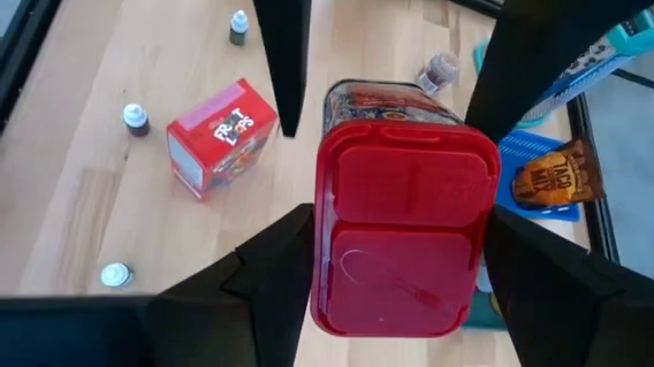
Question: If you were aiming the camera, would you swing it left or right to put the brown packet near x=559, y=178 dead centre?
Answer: right

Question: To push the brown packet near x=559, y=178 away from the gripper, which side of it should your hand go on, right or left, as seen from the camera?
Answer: left

